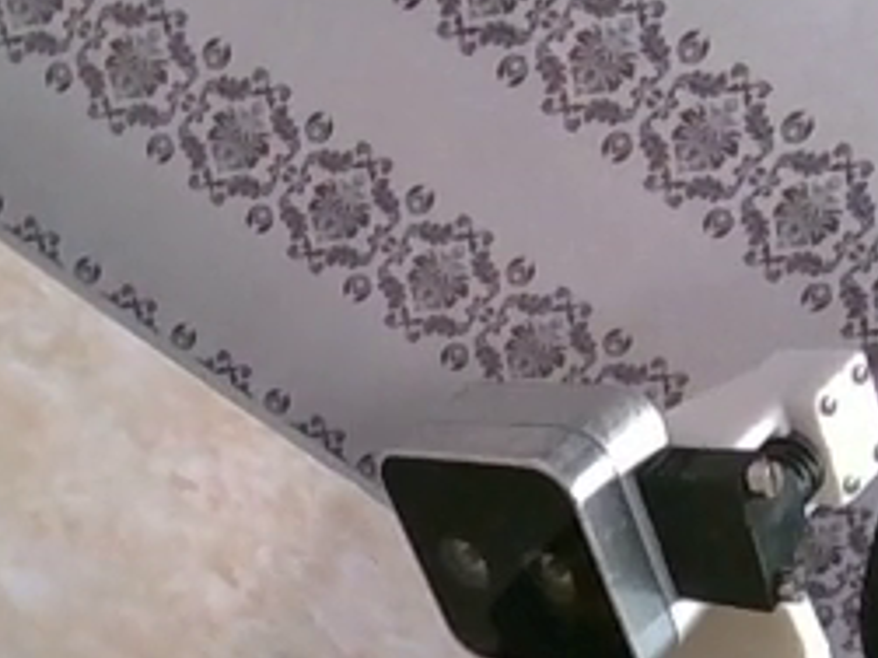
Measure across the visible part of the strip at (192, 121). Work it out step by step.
Actual size ≈ 6.3 cm
Endpoints: (164, 162), (236, 59)
Size in pixels = √((236 - 164)² + (162 - 59)²) = 126 px
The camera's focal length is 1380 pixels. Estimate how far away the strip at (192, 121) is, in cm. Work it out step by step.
Distance = focal length × actual size / size in pixels = 1380 × 6.3 / 126 = 69.0 cm
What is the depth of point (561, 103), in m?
0.634
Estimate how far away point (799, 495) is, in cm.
19.6
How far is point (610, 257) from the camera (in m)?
0.661
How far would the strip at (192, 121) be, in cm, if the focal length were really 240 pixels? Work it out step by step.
Distance = focal length × actual size / size in pixels = 240 × 6.3 / 126 = 12.0 cm
